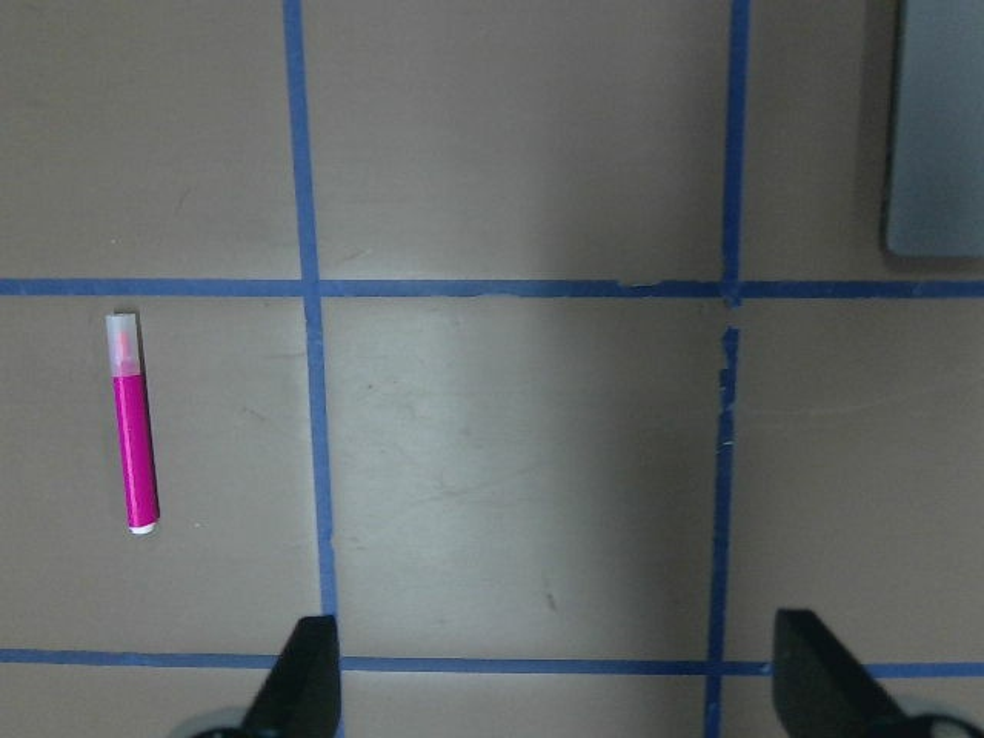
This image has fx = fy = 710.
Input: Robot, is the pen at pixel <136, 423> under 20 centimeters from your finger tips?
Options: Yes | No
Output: No
